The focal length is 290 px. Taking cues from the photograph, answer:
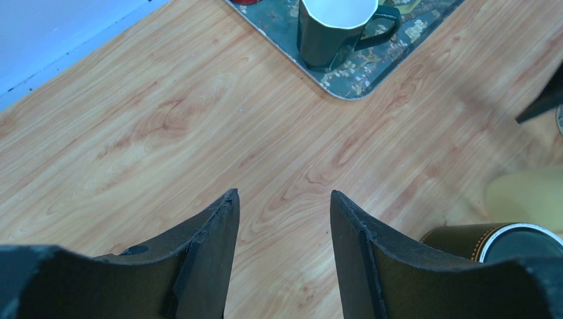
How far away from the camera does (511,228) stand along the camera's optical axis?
255 mm

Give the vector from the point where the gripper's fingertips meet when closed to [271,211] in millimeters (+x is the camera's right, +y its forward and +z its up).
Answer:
(-18, 206, -44)

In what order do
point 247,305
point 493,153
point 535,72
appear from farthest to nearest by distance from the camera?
1. point 535,72
2. point 493,153
3. point 247,305

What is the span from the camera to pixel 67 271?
3.5cm

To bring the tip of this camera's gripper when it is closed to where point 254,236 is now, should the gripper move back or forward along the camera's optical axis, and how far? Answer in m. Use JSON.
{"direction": "forward", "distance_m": 0.197}

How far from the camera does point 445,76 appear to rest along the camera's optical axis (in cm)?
42.2

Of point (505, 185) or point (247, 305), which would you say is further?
point (505, 185)

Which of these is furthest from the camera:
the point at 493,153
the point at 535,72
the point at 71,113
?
the point at 535,72

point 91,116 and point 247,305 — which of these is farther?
point 91,116

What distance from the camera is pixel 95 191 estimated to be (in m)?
0.346

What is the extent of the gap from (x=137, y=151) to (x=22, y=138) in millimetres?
142

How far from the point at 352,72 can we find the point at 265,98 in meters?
0.129

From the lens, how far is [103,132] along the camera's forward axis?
364 mm

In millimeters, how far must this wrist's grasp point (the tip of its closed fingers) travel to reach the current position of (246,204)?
214

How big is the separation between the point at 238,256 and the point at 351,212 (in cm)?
26.0

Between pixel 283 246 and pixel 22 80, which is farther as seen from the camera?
pixel 22 80

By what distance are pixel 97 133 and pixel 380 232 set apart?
0.388 meters

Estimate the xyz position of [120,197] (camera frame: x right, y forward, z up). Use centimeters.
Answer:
(-20.2, 34.6, -4.3)

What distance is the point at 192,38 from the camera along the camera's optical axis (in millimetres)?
407

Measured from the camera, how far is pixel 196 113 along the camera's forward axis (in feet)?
1.246

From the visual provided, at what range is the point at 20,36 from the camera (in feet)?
1.149

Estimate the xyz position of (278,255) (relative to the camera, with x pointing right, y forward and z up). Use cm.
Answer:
(-1.0, 34.3, -11.1)

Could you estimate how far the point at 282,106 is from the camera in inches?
15.41

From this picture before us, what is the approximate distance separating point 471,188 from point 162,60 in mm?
455

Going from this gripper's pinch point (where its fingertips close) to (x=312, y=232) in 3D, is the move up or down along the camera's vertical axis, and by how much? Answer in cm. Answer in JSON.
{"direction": "down", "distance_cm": 6.8}

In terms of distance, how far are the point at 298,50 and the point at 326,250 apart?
0.258 meters

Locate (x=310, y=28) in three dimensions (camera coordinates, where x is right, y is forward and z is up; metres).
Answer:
(0.026, 0.311, 0.145)
